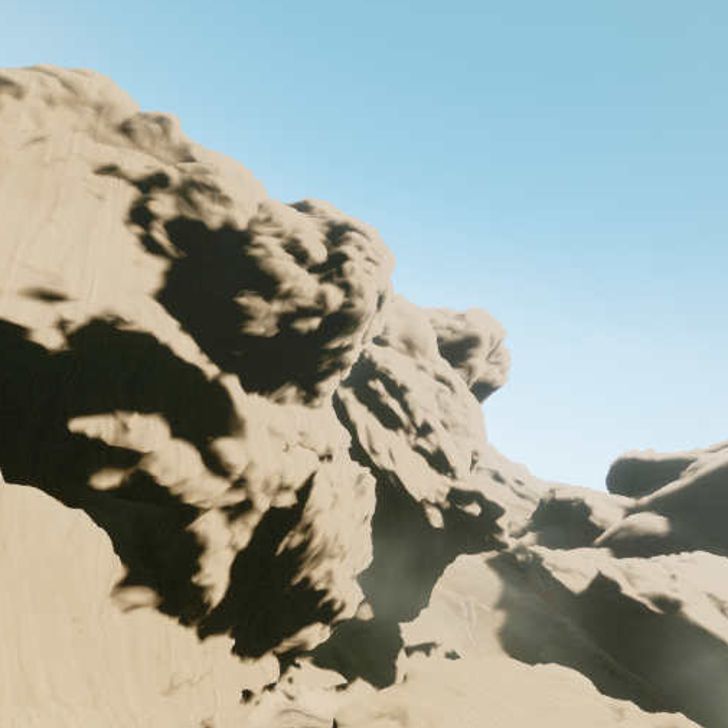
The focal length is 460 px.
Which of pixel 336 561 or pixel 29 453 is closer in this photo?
pixel 29 453

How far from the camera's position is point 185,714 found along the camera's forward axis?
21545 millimetres

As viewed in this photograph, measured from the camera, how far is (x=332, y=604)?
34.8 meters

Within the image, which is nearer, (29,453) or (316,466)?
(29,453)

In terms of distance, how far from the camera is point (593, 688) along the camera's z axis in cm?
2844

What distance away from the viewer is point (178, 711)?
21548 millimetres

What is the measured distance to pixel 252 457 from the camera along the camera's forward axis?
3013 cm

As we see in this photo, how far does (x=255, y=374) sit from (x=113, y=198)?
15.5 m

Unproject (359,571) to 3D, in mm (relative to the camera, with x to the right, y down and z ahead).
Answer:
(-422, 20128, 43212)

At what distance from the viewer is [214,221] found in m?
36.4

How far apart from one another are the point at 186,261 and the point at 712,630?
60.1 meters

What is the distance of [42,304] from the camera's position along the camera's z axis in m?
27.0

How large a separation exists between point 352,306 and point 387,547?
86.9 feet

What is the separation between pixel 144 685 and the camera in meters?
22.4

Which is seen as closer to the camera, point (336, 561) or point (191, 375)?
point (191, 375)

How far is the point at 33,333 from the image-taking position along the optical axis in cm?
2639

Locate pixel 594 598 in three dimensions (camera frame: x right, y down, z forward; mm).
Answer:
(27187, 27808, 51948)

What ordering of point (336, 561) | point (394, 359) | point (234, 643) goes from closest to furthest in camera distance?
point (234, 643) → point (336, 561) → point (394, 359)

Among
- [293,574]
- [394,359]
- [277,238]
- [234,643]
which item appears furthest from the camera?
[394,359]

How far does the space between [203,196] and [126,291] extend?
10370 mm

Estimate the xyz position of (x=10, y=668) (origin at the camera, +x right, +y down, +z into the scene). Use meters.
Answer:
(-11.41, 9.86, 14.51)

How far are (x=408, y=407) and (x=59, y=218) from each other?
39585 mm

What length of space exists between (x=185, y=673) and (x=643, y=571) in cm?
5162
